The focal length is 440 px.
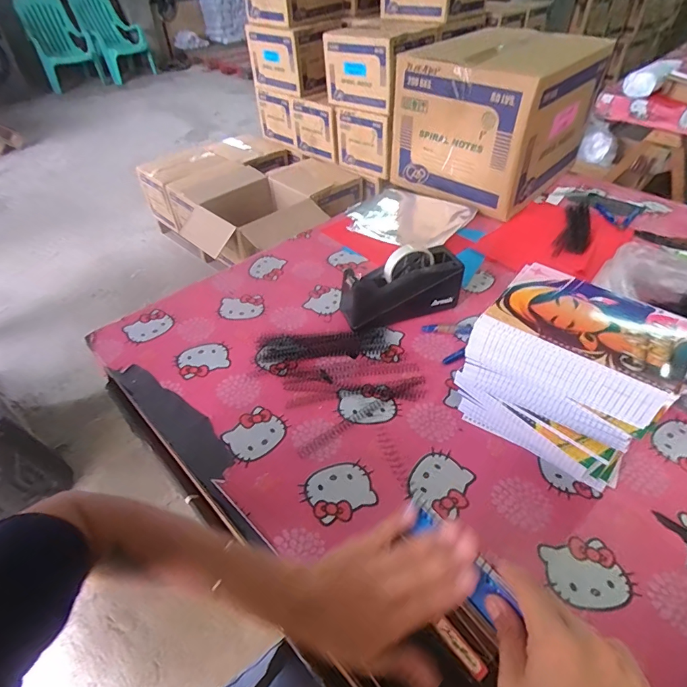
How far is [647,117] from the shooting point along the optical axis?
1.815 meters

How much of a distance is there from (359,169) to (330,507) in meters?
2.334

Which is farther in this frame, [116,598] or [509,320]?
[116,598]

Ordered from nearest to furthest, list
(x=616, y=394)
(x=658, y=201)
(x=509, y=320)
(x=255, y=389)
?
(x=616, y=394), (x=509, y=320), (x=255, y=389), (x=658, y=201)

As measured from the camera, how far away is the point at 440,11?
229.7 centimetres

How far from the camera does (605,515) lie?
1.672ft

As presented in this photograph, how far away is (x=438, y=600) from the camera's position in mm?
323

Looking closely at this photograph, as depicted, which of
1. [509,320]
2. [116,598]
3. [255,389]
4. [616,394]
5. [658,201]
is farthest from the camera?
[116,598]

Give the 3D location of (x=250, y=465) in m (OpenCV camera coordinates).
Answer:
(-0.121, 0.159, 0.568)

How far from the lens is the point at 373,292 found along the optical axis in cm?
71.7

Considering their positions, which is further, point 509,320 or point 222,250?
point 222,250

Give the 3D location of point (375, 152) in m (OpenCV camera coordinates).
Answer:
(0.177, -1.054, 2.406)

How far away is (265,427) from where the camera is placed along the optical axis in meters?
0.611

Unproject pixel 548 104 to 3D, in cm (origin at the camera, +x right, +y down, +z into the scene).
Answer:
(43.4, -50.4, 91.9)

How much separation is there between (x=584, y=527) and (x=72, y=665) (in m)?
1.421

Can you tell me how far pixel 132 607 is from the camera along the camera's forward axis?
1263 millimetres

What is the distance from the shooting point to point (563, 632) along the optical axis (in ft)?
0.845

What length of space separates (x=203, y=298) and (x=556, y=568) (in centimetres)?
69.2

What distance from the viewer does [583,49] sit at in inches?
38.50

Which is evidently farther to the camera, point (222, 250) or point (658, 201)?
point (222, 250)

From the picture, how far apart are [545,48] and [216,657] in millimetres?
1691

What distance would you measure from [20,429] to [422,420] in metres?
1.313

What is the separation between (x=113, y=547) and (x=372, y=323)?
1.607ft
